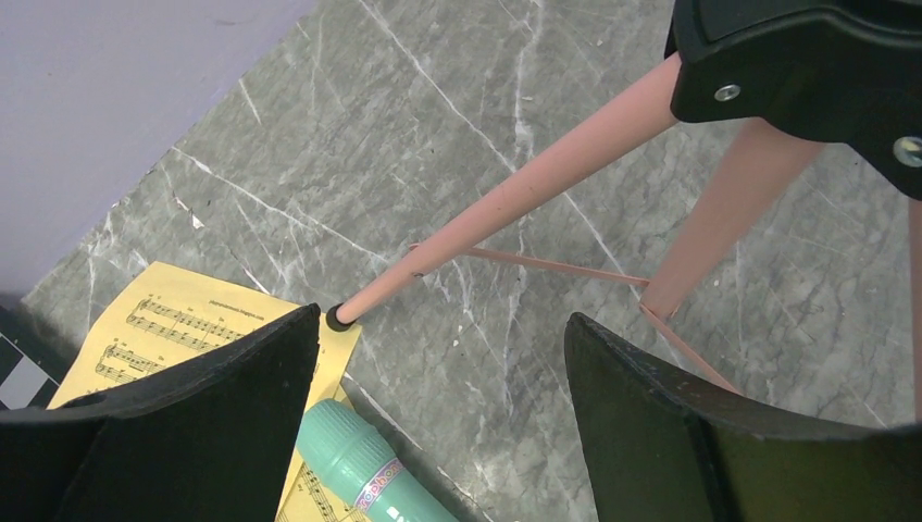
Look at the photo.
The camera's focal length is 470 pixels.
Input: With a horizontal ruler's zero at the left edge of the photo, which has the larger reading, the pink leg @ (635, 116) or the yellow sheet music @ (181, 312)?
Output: The pink leg.
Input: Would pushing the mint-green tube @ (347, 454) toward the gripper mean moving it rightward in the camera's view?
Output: Yes.
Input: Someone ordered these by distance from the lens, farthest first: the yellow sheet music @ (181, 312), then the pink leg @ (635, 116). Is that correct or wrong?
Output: Correct.
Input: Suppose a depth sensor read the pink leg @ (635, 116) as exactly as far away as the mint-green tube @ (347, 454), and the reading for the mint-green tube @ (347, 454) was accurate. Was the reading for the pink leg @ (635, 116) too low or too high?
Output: Too high.
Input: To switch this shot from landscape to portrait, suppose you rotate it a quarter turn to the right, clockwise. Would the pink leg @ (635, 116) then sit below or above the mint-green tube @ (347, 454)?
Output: Below.
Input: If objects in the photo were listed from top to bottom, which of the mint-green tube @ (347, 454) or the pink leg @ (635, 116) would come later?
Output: The mint-green tube.
